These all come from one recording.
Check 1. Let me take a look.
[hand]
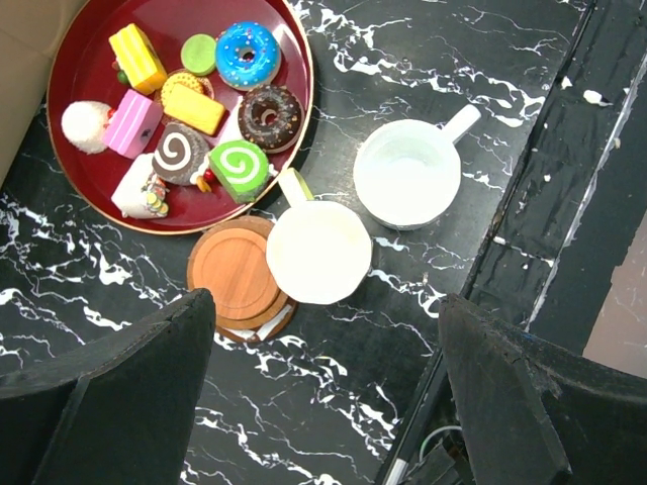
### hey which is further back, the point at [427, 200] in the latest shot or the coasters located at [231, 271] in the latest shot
Of the point at [427, 200] in the latest shot and the coasters located at [231, 271] in the latest shot, the one with the larger depth is the coasters located at [231, 271] in the latest shot.

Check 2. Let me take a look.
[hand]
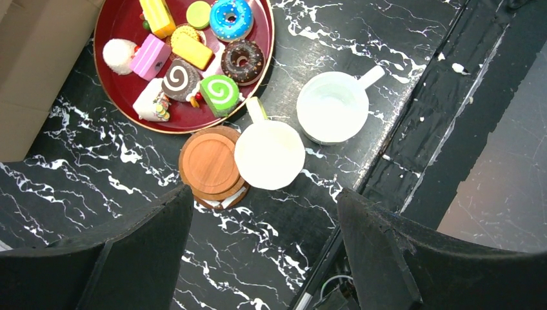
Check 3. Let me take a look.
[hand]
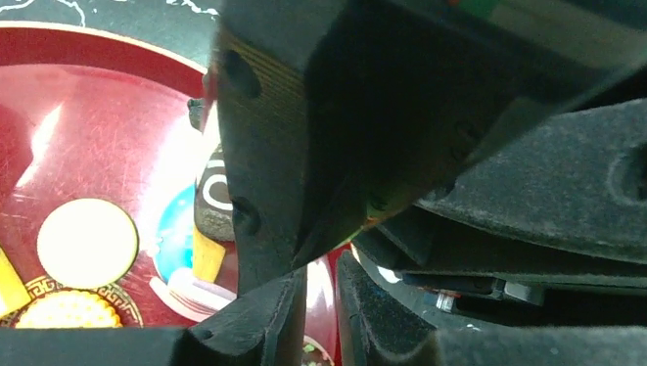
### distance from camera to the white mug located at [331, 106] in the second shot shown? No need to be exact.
The z-distance from the camera to the white mug located at [331, 106] in the second shot shown is 14 inches.

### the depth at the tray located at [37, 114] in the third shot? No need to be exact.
The tray located at [37, 114] in the third shot sits 8 inches from the camera.

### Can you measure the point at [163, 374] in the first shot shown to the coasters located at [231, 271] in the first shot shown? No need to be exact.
A straight line from the point at [163, 374] in the first shot shown to the coasters located at [231, 271] in the first shot shown would be 13 inches long.

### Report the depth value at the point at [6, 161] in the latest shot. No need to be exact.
The point at [6, 161] in the latest shot lies at roughly 8 inches from the camera.

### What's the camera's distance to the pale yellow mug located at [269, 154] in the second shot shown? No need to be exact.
The z-distance from the camera to the pale yellow mug located at [269, 154] in the second shot shown is 13 inches.

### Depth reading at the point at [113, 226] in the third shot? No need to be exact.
The depth of the point at [113, 226] in the third shot is 8 inches.

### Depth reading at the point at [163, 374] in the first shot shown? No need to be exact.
The distance from the camera to the point at [163, 374] in the first shot shown comes out to 4 inches.

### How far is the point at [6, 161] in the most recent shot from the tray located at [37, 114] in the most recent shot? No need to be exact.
The distance separating the point at [6, 161] in the most recent shot and the tray located at [37, 114] in the most recent shot is roughly 1 inch.

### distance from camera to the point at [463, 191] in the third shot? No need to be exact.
Looking through the camera, the point at [463, 191] in the third shot is about 3 inches away.

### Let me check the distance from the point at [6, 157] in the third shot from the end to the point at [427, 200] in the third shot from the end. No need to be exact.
distance from the point at [6, 157] in the third shot from the end to the point at [427, 200] in the third shot from the end is roughly 19 inches

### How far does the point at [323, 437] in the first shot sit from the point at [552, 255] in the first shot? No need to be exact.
Measured point to point, the point at [552, 255] in the first shot and the point at [323, 437] in the first shot are 12 inches apart.

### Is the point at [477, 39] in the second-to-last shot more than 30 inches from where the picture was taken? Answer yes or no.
No

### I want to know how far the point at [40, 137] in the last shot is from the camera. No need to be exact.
The camera is separated from the point at [40, 137] in the last shot by 8 inches.

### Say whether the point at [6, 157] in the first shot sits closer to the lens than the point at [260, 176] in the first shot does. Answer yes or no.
No

